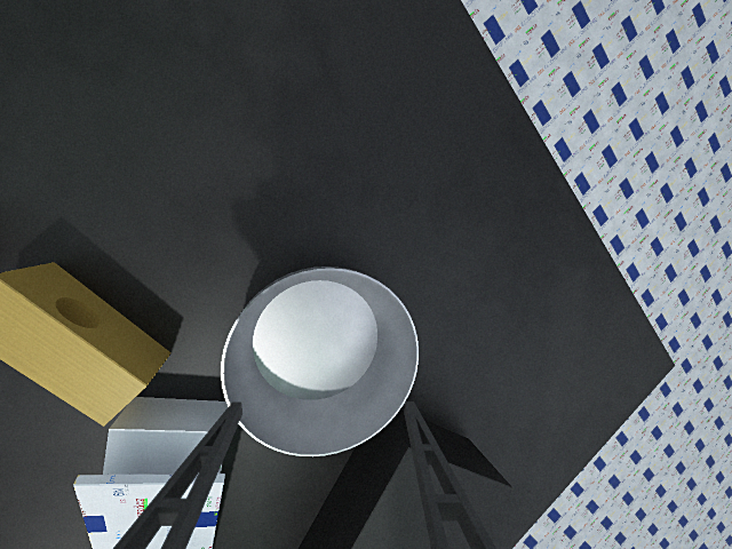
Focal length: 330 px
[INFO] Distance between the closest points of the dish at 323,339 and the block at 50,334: 3.3 cm
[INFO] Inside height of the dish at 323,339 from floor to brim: 3.7 cm
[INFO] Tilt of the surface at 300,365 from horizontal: 0 deg
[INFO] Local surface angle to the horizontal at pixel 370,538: 0 deg
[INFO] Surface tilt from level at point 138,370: 90 deg
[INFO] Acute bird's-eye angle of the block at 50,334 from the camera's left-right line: 48 deg
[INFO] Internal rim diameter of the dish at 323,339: 10.3 cm
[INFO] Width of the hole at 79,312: 2.0 cm
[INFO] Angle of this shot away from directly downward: 18 deg
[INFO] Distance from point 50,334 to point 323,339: 13.0 cm
